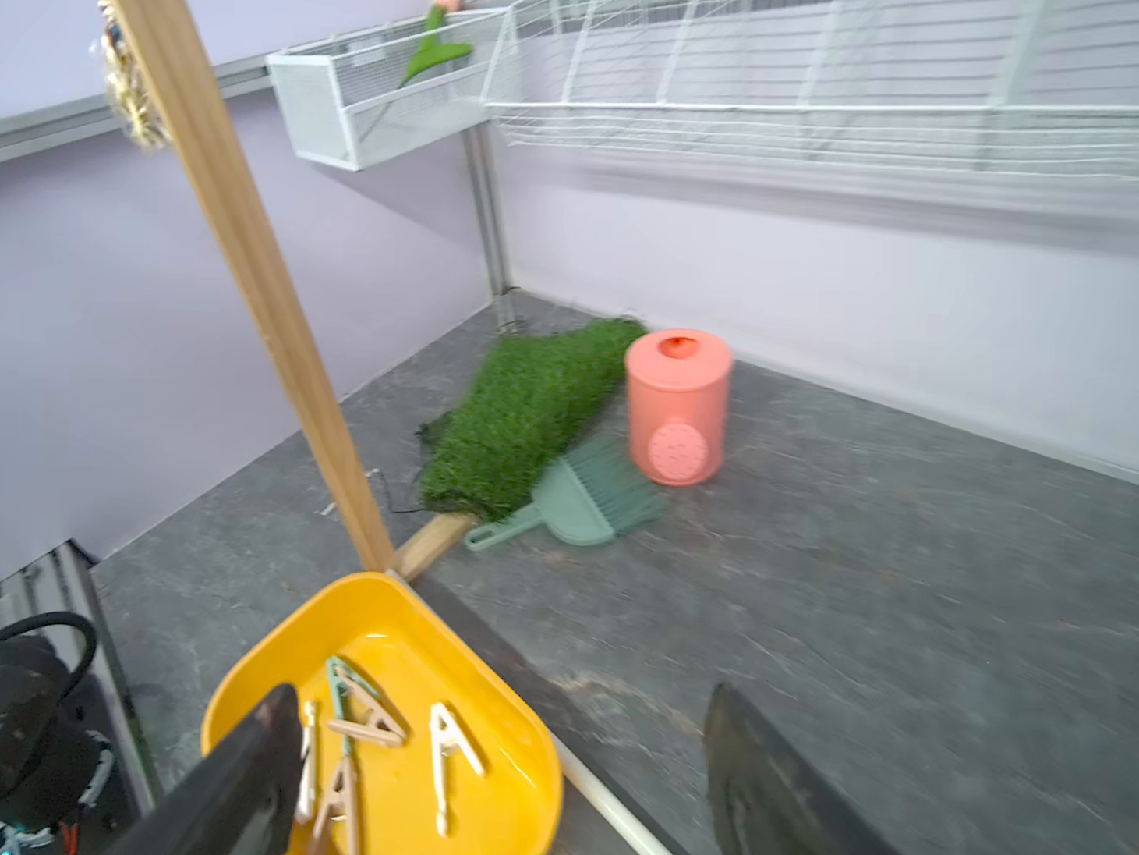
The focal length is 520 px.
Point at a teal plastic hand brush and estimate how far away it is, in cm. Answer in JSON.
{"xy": [595, 496], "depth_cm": 53.9}
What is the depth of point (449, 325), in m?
0.91
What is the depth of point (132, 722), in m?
0.45
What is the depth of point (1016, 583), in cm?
40.6
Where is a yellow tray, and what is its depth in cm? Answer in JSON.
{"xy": [366, 619], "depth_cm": 46.0}
